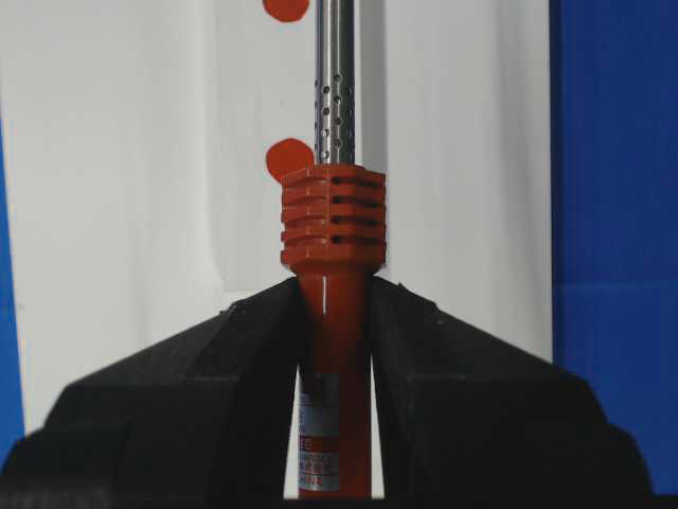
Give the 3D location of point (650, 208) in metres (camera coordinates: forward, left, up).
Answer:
(0.298, -0.137, 0.024)

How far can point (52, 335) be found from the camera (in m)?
0.283

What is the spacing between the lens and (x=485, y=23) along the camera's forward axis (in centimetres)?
28.7

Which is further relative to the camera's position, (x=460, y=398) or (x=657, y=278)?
(x=657, y=278)

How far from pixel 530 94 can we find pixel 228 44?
0.127m

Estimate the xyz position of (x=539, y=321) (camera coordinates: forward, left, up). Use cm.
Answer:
(29.8, -8.9, -2.5)

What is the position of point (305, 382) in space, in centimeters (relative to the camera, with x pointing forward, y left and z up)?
(14.9, 0.6, -2.5)

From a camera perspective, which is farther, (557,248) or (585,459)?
(557,248)

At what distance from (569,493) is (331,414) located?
0.083 meters

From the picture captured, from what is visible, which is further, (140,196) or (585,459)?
(140,196)

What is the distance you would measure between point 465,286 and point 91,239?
0.157m

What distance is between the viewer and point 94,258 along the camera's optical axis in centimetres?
28.2

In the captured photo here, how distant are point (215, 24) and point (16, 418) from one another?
18.2 cm

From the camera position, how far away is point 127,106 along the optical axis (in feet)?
0.914

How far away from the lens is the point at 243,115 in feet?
0.924

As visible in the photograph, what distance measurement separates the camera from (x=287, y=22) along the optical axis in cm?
27.9

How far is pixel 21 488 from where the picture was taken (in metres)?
0.065

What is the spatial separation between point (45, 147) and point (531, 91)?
0.202 metres

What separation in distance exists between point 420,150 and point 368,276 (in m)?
0.149

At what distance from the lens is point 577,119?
0.293m

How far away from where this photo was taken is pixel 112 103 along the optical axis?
0.278 metres
